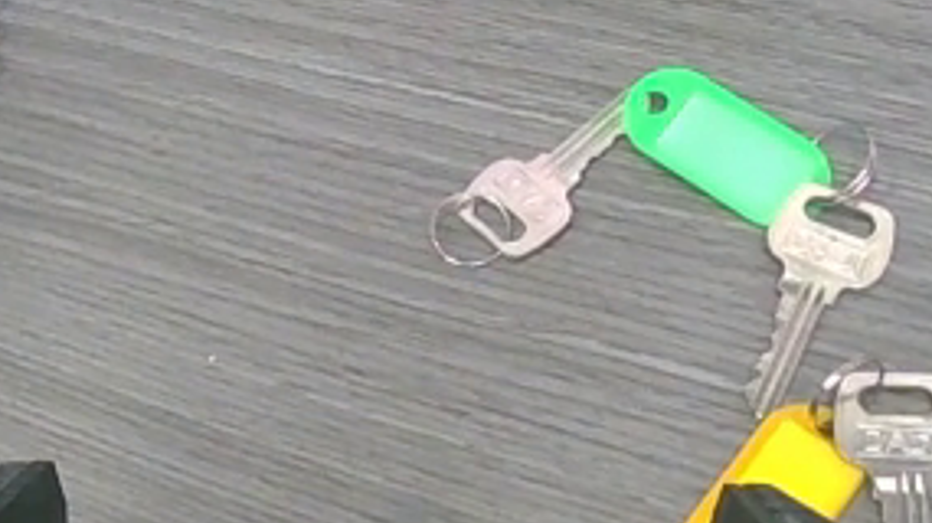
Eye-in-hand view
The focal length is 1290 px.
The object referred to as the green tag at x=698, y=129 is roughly 0.043 m long.
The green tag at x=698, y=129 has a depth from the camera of 0.279 m.
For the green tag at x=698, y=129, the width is 0.023 m.
